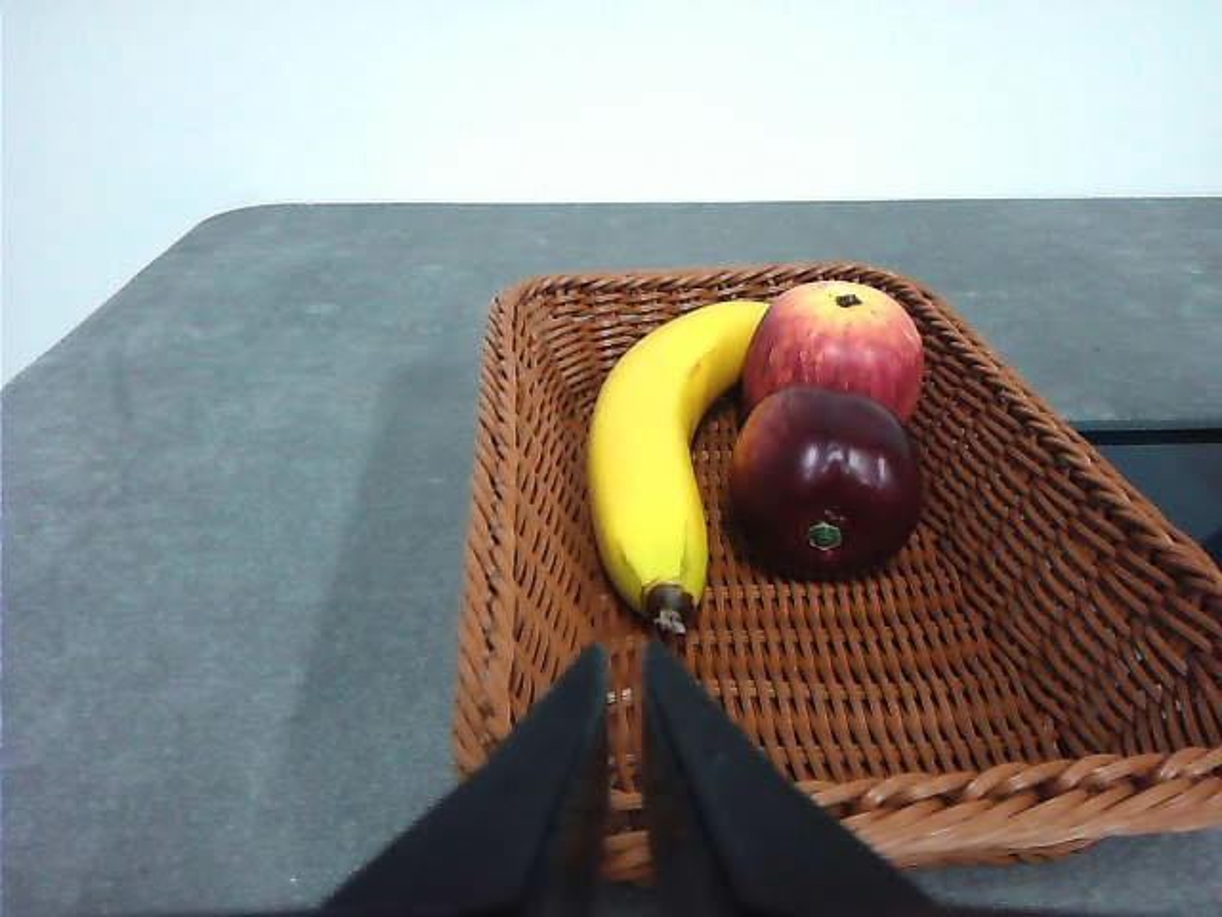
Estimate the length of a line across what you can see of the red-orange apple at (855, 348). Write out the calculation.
Actual size ≈ 6.6 cm
Edges: (752, 337), (923, 356)
Size in pixels = √((923 − 752)² + (356 − 337)²) = 172 px
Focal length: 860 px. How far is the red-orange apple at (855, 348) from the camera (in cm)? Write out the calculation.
Distance from the camera = focal length × actual size ÷ size in pixels = 860 × 6.6 ÷ 172 = 33.0 cm
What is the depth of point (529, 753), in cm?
9.0
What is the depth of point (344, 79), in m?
0.65
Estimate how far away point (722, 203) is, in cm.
71.9
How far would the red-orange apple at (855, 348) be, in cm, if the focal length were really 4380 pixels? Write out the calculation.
Distance from the camera = focal length × actual size ÷ size in pixels = 4380 × 6.6 ÷ 172 = 168.1 cm
